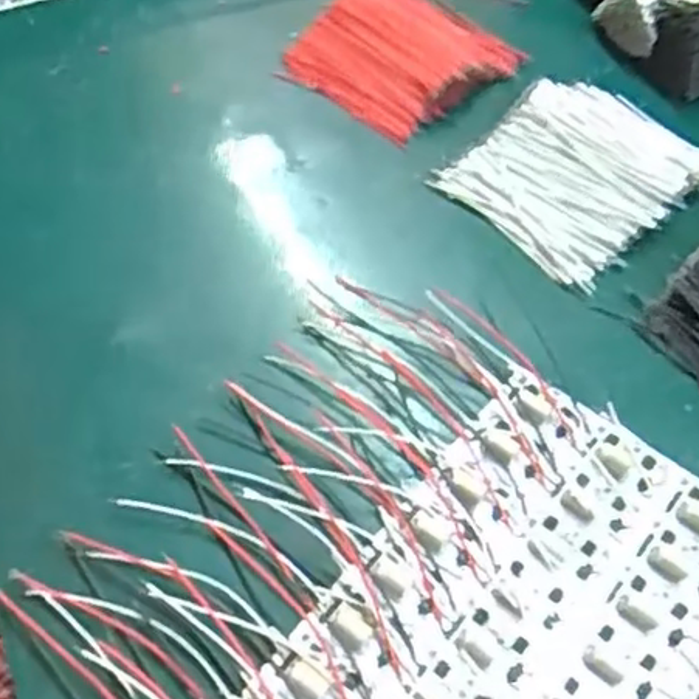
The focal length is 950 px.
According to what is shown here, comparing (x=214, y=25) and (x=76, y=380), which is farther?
(x=214, y=25)

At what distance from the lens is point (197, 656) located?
0.305 meters

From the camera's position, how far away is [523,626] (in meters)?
0.319

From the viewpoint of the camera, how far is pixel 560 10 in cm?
51.9

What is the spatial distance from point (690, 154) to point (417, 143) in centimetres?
12.5

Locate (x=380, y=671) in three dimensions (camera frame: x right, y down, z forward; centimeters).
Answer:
(1.0, 10.4, 30.7)

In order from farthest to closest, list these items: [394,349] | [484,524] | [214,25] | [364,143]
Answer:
[214,25]
[364,143]
[394,349]
[484,524]

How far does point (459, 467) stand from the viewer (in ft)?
1.152

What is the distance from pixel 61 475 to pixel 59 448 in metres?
0.011

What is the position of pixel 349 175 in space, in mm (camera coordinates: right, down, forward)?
(0, -81, 439)

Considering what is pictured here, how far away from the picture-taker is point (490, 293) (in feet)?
1.331

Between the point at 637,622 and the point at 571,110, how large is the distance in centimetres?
23.8

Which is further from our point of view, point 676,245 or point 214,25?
point 214,25

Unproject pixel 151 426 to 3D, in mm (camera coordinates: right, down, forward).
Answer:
(-74, 29, 350)

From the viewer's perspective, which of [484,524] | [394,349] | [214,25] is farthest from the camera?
[214,25]

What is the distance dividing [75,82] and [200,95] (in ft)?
0.211

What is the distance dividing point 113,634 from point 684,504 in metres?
0.206

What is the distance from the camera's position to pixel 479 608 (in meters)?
0.321

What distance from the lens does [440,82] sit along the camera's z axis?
1.507 ft

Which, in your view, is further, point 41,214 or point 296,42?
point 296,42

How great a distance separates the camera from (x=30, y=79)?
0.466 m

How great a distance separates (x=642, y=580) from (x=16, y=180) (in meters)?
0.312

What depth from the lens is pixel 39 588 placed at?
0.313 meters
